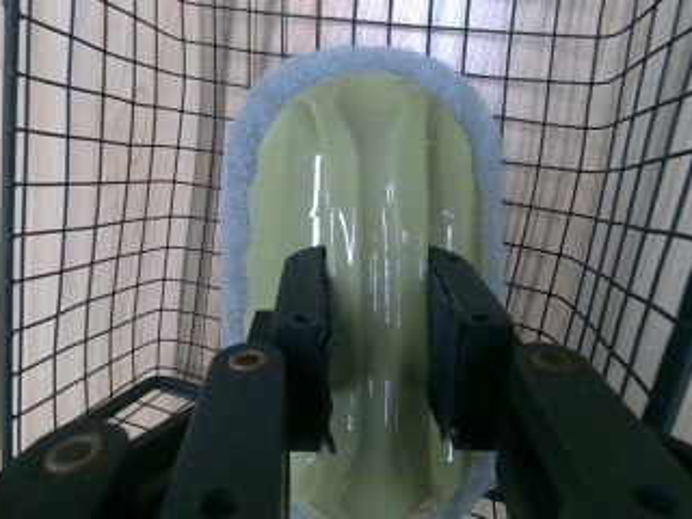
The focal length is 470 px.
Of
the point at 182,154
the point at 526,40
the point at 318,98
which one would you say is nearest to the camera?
the point at 318,98

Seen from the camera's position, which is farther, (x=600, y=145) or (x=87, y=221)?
(x=87, y=221)

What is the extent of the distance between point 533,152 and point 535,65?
2.7 cm

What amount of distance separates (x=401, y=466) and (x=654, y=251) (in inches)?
4.47

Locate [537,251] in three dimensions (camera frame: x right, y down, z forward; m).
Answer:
(0.063, -0.003, 0.157)

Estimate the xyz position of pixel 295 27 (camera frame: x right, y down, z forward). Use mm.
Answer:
(-18, -82, 165)

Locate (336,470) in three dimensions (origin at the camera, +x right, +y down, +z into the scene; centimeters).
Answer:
(-0.2, 4.0, 8.9)

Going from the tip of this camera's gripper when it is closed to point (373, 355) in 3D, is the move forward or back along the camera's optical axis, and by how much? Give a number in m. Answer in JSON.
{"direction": "back", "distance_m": 0.025}

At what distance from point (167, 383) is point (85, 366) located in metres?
0.039

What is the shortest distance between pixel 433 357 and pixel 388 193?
3.2 centimetres

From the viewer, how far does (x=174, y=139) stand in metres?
0.182

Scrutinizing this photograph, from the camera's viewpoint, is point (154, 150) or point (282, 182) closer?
point (282, 182)

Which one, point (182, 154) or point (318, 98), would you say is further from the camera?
point (182, 154)

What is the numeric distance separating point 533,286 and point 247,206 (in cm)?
10.0

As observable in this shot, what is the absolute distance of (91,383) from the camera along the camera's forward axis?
20.9 cm

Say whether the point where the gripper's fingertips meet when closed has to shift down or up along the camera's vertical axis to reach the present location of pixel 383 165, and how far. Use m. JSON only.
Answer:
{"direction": "up", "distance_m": 0.026}

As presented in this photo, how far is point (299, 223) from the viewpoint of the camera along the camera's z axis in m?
0.100

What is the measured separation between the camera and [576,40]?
0.474 feet

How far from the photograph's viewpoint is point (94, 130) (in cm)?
19.0

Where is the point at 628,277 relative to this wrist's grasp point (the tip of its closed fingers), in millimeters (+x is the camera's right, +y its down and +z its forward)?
(86, -2, 40)

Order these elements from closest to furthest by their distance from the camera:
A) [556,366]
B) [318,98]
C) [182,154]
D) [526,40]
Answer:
1. [556,366]
2. [318,98]
3. [526,40]
4. [182,154]

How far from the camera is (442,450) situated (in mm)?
94

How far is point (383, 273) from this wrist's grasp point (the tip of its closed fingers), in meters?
0.025

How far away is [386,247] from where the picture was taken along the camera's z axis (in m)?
0.089

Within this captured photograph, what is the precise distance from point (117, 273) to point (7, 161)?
3.54 inches

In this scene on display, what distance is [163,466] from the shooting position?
65 mm

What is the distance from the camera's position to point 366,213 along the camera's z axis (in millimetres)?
90
